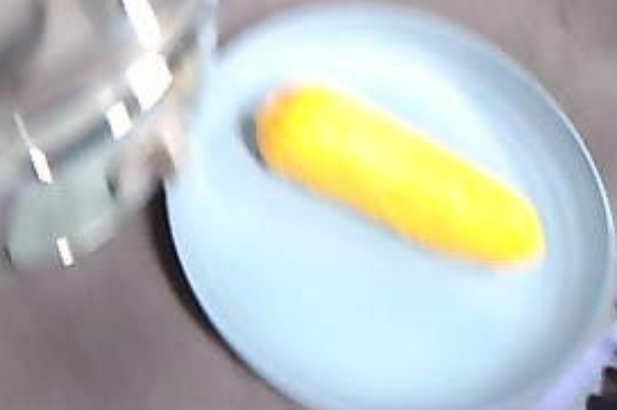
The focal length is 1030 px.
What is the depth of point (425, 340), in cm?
42.8
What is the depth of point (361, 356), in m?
0.418
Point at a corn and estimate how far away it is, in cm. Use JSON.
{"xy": [318, 134], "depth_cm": 42.1}
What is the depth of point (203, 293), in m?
0.400
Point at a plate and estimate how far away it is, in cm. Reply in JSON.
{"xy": [393, 338], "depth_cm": 42.5}
